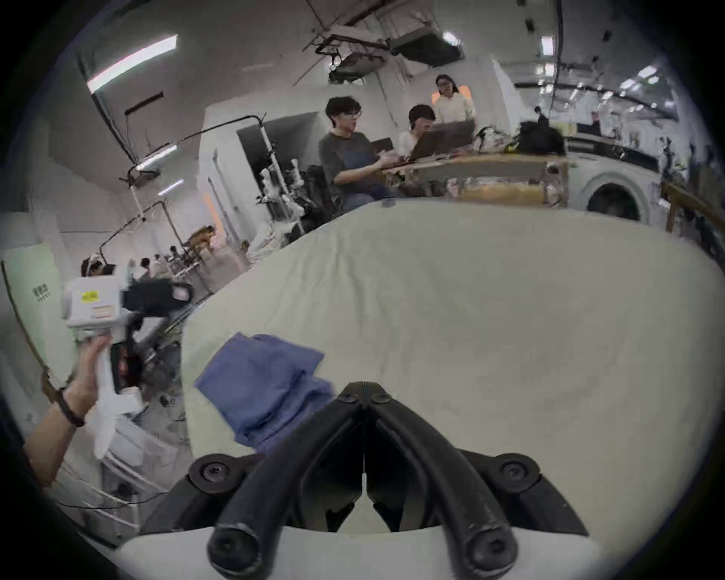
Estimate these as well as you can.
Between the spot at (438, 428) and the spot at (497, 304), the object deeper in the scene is the spot at (497, 304).
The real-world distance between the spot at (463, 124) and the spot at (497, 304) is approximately 130.3 cm.
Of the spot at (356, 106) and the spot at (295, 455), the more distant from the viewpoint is the spot at (356, 106).
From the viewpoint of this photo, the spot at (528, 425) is 14.5 cm away.
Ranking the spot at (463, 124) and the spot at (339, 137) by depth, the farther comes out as the spot at (339, 137).
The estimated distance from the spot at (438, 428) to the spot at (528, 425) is 9.7 cm.
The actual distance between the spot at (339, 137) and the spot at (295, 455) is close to 166.3 cm.
